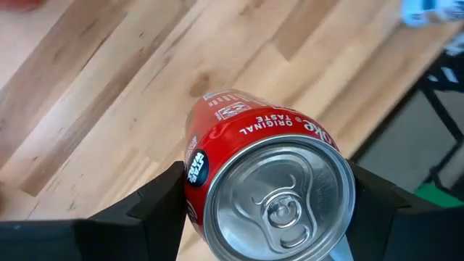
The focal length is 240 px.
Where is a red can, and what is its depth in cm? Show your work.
Position in the image: (264, 180)
Edge pixels: (185, 175), (353, 175)
Size in the image = 353 - 185 = 168 px
Actual size ~ 5.8 cm
Depth = focal length * actual size / size in the image = 240 * 5.8 / 168 = 8.3 cm
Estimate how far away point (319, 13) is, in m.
0.307
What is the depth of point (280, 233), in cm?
8.1
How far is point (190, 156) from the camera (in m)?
0.088
